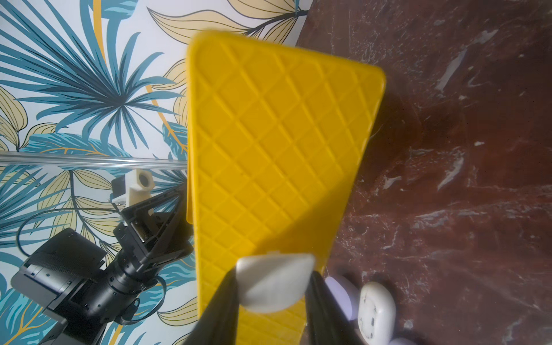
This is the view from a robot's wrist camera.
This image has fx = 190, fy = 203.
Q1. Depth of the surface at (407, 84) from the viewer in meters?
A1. 0.216

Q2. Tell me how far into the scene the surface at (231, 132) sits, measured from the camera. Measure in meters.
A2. 0.064

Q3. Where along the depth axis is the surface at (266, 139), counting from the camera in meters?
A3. 0.068

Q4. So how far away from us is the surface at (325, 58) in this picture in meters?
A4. 0.062

